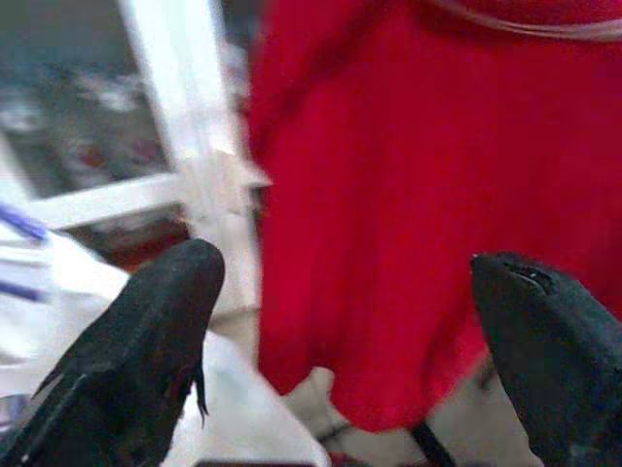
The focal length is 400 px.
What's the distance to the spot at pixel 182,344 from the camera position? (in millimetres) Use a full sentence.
From the lens, the spot at pixel 182,344 is about 77 millimetres away.

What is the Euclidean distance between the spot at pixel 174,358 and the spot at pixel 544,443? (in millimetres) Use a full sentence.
From the spot at pixel 174,358 to the spot at pixel 544,443 it is 69 millimetres.

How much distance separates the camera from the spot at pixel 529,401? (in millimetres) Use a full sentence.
From where the picture was taken, the spot at pixel 529,401 is about 76 millimetres away.

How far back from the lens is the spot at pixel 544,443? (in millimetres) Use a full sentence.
Measured from the camera, the spot at pixel 544,443 is 71 millimetres away.

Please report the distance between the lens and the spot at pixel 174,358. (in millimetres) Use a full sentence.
The camera sees the spot at pixel 174,358 at a depth of 74 millimetres.

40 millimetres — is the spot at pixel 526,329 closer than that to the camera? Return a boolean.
false

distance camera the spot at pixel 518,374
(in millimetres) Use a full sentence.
Looking through the camera, the spot at pixel 518,374 is about 79 millimetres away.

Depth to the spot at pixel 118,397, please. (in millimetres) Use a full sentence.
The range from the camera to the spot at pixel 118,397 is 60 millimetres.

